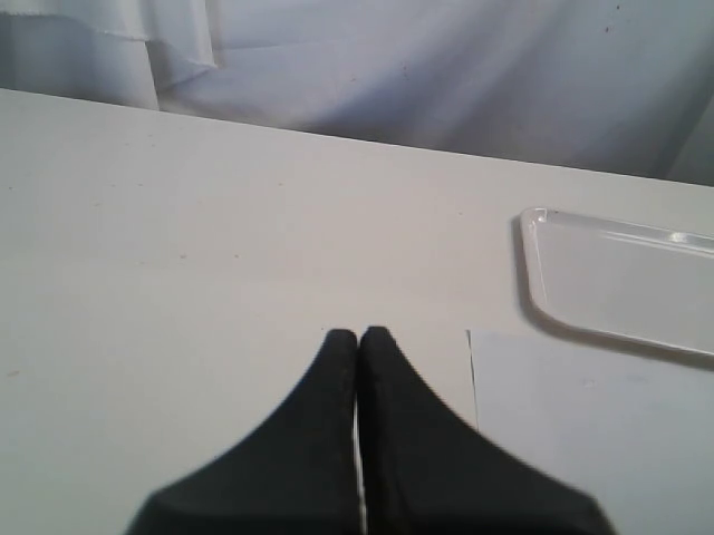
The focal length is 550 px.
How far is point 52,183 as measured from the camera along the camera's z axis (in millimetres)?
548

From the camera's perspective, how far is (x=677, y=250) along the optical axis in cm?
58.1

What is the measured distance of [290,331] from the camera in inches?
15.89

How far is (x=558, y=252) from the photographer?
21.67 inches

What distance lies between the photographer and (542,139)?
37.57 inches

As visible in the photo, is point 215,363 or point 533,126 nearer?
point 215,363

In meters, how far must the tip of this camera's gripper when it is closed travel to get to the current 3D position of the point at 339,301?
0.32

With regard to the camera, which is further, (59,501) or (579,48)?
(579,48)

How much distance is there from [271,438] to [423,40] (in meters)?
0.87

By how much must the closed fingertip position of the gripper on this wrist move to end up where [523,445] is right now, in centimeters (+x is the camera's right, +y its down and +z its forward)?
(10.2, 9.3, 22.1)

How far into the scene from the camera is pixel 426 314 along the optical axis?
1.437 ft

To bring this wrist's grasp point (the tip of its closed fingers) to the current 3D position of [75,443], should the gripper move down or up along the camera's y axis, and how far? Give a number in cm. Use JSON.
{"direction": "down", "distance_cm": 8.0}

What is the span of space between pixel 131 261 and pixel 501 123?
68.7 centimetres

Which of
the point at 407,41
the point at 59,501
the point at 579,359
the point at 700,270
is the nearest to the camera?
the point at 59,501

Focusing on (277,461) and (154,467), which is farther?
(154,467)

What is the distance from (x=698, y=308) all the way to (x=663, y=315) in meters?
0.04

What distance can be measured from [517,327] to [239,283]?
22.5cm

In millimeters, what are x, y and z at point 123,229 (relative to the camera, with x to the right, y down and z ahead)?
(-207, -13, 494)

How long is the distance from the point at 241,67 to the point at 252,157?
12.50 inches

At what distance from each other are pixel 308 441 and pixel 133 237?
1.490 feet

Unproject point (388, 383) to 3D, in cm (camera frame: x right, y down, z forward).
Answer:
(0.6, 2.3, 9.1)

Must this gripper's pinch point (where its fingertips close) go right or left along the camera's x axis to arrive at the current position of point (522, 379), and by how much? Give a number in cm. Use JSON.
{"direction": "right", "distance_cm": 11.6}

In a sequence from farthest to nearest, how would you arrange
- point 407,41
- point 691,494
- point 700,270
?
point 407,41, point 700,270, point 691,494

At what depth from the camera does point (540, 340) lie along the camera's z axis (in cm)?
42.6

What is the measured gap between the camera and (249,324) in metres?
0.41

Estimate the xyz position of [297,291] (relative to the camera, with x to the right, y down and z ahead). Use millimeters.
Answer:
(-47, 39, 444)

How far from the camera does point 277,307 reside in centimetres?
42.6
